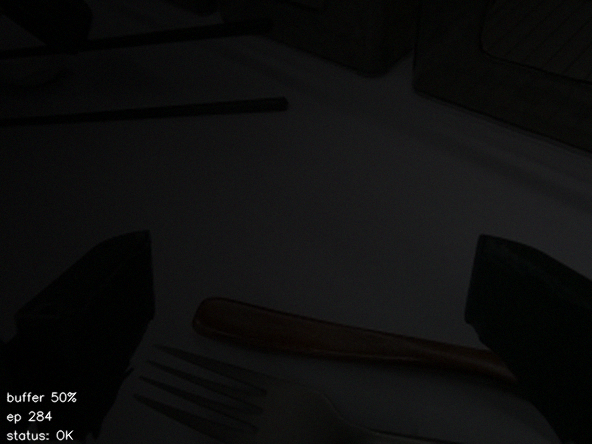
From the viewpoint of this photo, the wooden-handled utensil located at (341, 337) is 0.138 metres away.
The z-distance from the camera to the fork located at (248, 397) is 0.133 metres.
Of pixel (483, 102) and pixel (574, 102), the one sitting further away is pixel (483, 102).
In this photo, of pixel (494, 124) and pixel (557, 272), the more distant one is pixel (494, 124).
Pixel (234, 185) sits 0.198 metres from the camera.
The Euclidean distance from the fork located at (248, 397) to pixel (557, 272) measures 0.101 metres.
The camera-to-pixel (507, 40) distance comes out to 0.190 metres.
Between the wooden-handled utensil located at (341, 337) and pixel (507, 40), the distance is 0.157 metres.
